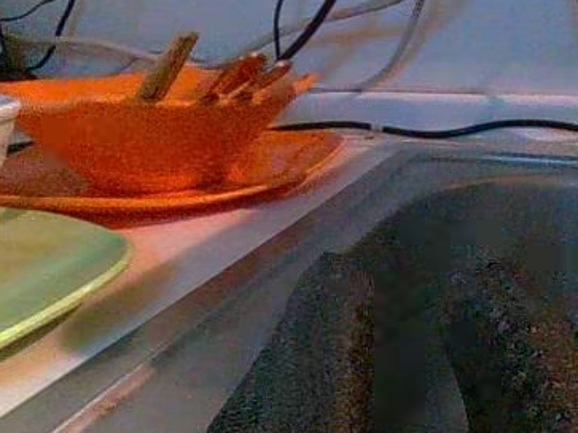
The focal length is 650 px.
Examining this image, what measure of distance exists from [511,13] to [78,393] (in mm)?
422

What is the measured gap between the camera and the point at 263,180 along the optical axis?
372 millimetres

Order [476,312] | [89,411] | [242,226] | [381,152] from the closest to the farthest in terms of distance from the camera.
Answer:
[476,312], [89,411], [242,226], [381,152]

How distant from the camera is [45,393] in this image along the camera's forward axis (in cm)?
16.9

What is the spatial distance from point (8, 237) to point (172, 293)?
3.65 inches

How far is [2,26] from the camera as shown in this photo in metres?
0.688

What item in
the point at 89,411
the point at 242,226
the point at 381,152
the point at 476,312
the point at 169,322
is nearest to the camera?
the point at 476,312

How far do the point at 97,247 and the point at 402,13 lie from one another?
1.103 ft

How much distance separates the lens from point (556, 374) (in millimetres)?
66

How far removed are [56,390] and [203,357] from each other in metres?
0.039

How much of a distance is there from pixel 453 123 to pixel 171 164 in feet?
0.814

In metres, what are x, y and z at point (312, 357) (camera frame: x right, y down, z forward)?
(0.003, 0.016, 0.072)

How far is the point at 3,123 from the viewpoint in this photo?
23.4cm

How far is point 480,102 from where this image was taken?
497 millimetres

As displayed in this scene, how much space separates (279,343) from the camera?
78 mm

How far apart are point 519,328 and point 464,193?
13.01 inches

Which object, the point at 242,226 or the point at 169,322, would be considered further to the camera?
the point at 242,226

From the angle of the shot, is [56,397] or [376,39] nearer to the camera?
[56,397]

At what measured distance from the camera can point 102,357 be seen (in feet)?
0.619

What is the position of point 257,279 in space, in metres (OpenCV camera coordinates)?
(-0.012, 0.025, 0.253)

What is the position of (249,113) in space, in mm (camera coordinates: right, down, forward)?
(-21, -56, 358)

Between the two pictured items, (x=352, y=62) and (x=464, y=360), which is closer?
(x=464, y=360)

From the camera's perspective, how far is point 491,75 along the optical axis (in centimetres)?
49.4
